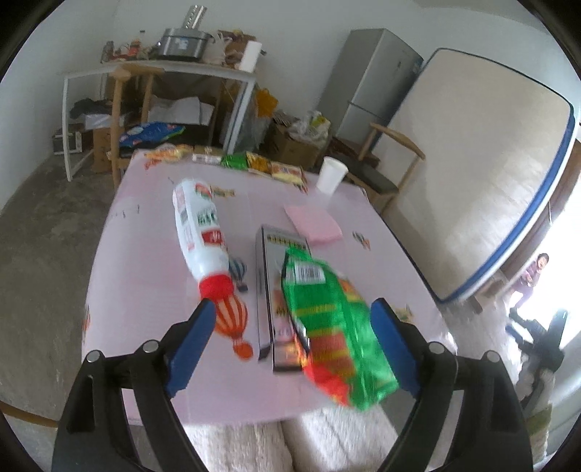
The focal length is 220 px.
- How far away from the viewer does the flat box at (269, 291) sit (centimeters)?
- 26 cm
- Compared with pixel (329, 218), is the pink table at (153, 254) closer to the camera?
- yes
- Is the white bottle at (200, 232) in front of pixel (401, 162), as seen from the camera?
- yes
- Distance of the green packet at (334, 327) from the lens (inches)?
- 9 in
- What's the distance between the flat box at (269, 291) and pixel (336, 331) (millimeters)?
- 92 mm
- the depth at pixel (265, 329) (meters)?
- 0.24 m
